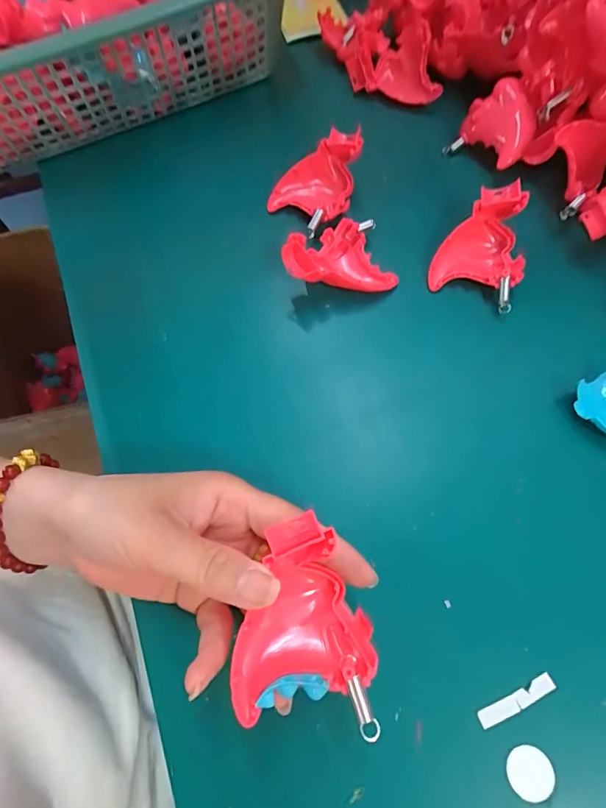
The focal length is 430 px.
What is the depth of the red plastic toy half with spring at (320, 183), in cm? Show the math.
Opposite edges: (269, 213), (360, 128)
Physical size ≈ 8.9 cm
Size in the image = √((360 − 269)² + (213 − 128)²) = 125 px
Depth = focal length × physical size ÷ size in the image = 430 × 8.9 ÷ 125 = 30.6 cm
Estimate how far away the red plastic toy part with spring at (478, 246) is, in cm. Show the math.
Opposite edges: (502, 187), (501, 313)
Physical size ≈ 8.5 cm
Size in the image = √((502 − 501)² + (313 − 187)²) = 126 px
Depth = focal length × physical size ÷ size in the image = 430 × 8.5 ÷ 126 = 29.0 cm
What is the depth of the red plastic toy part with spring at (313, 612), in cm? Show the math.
Opposite edges: (308, 510), (374, 742)
Physical size ≈ 10.0 cm
Size in the image = √((374 − 308)² + (742 − 510)²) = 241 px
Depth = focal length × physical size ÷ size in the image = 430 × 10.0 ÷ 241 = 17.8 cm
